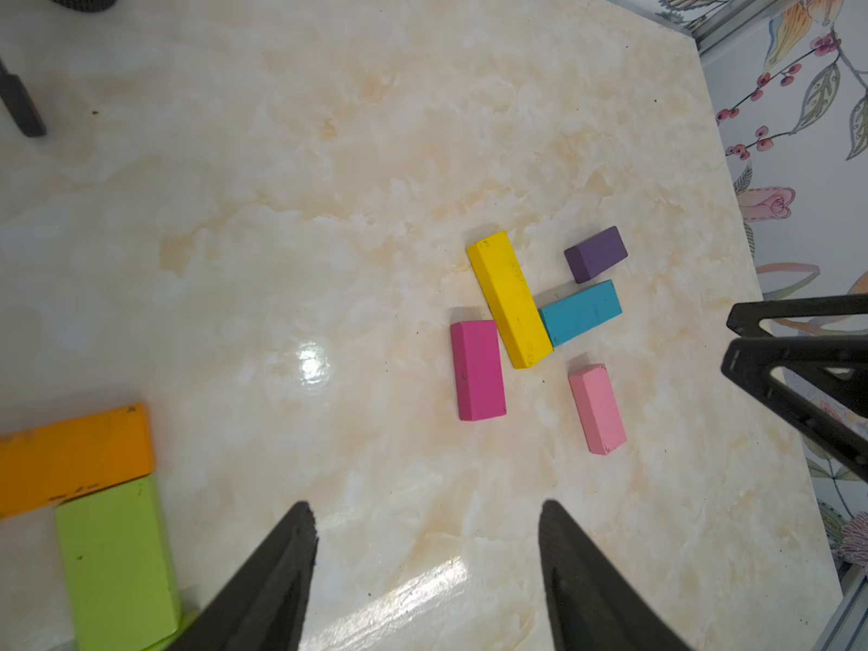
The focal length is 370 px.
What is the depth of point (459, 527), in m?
0.23
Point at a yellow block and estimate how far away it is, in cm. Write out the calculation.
Position in the image: (493, 259)
Endpoints: (485, 238), (535, 363)
Size in the image = sqrt((535 - 485)^2 + (363 - 238)^2) = 135 px
Actual size ≈ 9.0 cm
Distance from the camera = focal length * actual size / size in the image = 370 * 9.0 / 135 = 24.7 cm
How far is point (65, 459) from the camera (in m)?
0.14
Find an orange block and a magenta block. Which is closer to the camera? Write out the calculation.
Orange block: at (38, 482), depth ≈ 13.7 cm
Magenta block: at (475, 335), depth ≈ 24.0 cm
Compare the depths: 13.7 < 24.0
Answer: orange block
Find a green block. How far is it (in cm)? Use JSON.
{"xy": [117, 559], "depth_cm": 14.3}
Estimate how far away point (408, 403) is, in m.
0.23
